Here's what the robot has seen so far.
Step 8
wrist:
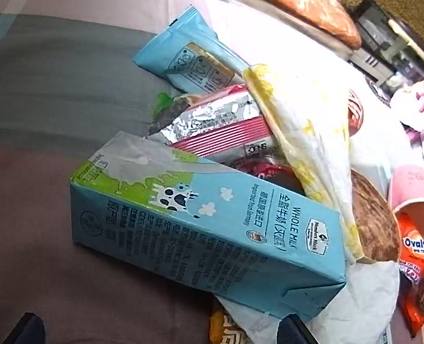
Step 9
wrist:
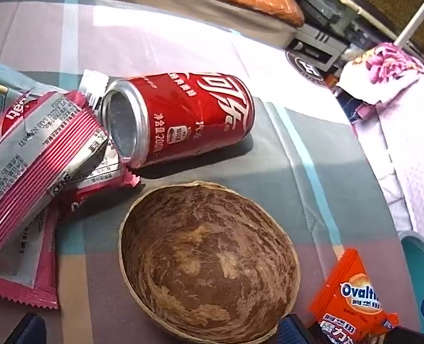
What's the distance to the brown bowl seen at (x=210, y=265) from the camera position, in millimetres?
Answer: About 192 mm.
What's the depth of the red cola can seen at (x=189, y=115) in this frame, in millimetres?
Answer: The depth is 190 mm.
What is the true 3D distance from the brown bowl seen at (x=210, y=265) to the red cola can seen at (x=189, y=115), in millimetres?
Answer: Around 91 mm.
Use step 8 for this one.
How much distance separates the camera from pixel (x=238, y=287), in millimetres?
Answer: About 134 mm.
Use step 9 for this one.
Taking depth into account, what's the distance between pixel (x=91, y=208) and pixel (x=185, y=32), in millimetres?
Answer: Close to 255 mm.
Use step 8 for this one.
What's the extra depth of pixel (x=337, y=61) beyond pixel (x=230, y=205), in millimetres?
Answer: by 331 mm
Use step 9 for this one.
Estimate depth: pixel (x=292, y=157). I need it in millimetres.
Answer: It's about 294 mm away.
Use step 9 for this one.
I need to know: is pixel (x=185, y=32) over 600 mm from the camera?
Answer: No
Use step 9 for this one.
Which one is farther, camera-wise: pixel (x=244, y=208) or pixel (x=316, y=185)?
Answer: The farther one is pixel (x=316, y=185).
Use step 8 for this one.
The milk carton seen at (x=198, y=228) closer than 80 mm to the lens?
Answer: No
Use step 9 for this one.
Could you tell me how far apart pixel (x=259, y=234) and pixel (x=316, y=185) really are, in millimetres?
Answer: approx 115 mm
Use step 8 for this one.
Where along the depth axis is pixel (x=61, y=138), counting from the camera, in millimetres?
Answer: The camera is 180 mm from pixel (x=61, y=138).
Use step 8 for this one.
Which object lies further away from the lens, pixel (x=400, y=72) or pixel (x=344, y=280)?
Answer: Pixel (x=400, y=72), by depth.
